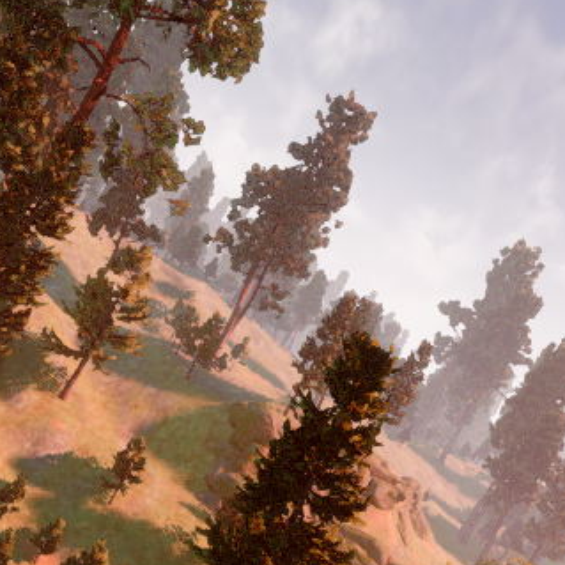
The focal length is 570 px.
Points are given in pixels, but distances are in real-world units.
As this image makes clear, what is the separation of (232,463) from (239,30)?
38.6 metres

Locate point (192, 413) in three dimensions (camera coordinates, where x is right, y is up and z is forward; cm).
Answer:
(-987, -1473, 6054)

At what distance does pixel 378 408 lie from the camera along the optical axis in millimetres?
26518

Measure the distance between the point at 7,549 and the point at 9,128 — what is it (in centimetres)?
2805

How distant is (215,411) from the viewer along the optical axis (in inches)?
2412

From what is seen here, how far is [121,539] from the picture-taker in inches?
1644

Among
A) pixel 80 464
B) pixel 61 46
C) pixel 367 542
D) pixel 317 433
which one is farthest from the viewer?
pixel 367 542

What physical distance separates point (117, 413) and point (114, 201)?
31.1m

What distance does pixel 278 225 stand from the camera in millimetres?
77781

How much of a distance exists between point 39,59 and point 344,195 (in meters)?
46.7

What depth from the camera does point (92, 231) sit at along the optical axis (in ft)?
239

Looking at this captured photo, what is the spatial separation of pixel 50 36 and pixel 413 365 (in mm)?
56052

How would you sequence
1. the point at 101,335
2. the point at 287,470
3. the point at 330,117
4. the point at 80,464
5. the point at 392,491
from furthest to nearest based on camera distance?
1. the point at 330,117
2. the point at 392,491
3. the point at 101,335
4. the point at 80,464
5. the point at 287,470

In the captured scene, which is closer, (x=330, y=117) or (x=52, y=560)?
(x=52, y=560)

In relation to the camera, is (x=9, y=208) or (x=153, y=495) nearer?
(x=9, y=208)

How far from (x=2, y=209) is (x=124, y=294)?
12.6m

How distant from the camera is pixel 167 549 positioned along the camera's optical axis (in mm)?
42903

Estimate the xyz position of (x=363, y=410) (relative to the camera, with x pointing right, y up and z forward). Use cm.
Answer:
(371, -594, 2514)

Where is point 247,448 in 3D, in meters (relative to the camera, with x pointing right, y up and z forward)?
(-3.61, -17.41, 56.31)

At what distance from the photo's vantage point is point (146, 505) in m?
46.5

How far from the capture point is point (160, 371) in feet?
219

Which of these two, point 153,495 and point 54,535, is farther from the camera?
point 153,495

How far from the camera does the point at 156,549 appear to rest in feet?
139
